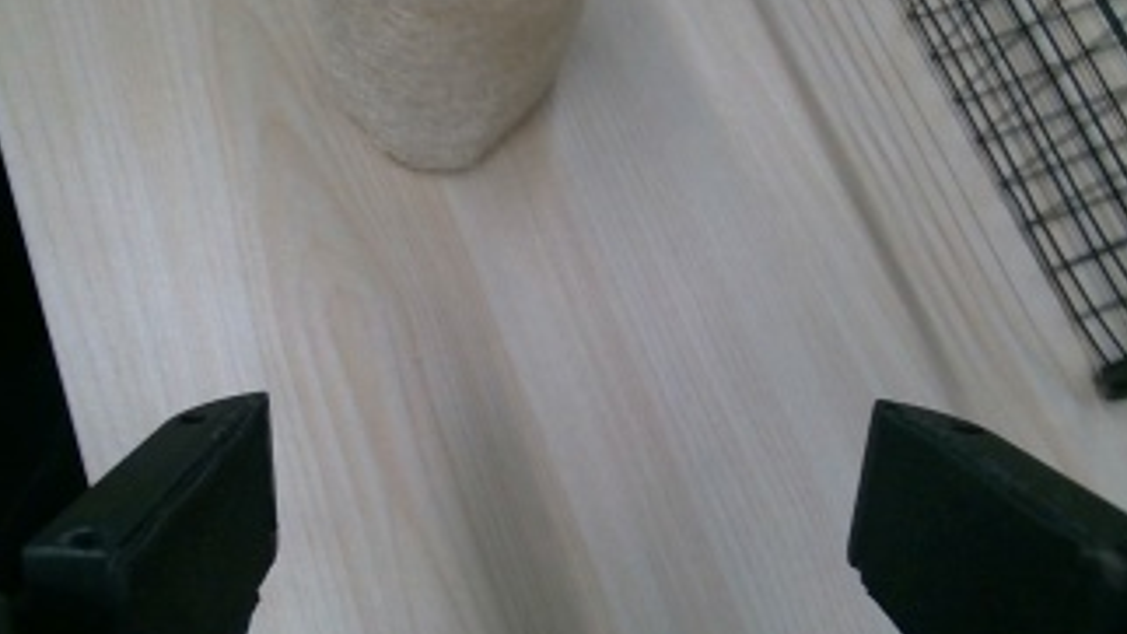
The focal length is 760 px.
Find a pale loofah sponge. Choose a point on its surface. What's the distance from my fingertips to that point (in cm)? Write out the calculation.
Where the fingertips would meet: pixel (548, 422), depth ≈ 11.2 cm
Pale loofah sponge: pixel (446, 36), depth ≈ 14.8 cm
Forward = object depth − fingertip depth = 14.8 − 11.2 = 3.6 cm
Right of the fingertips ≈ -1.7 cm
Down from the fingertips ≈ -7.3 cm
Distance = √(forward² + right² + down²) = √(3.6² + (-1.7)² + (-7.3)²) = 8.3 cm
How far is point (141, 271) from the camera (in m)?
0.195
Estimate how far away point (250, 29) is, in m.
0.210
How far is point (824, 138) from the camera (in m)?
0.203
